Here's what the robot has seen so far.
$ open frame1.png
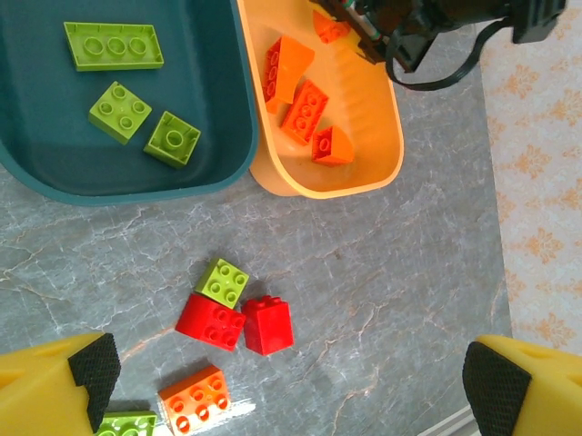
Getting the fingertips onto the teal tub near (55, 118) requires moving 7 inches left, 1 inch up and 7 inches forward.
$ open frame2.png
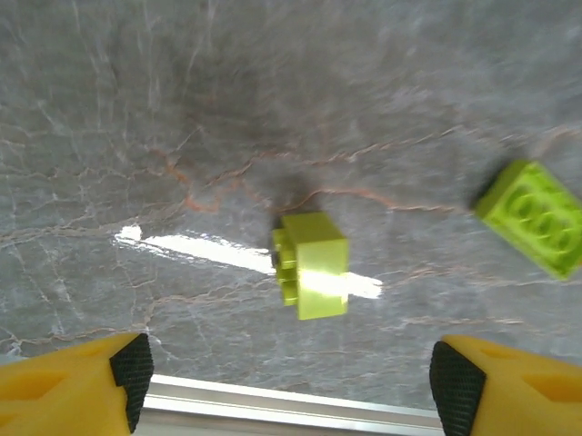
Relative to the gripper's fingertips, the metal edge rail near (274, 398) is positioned 0 inches left, 4 inches down and 2 inches forward.
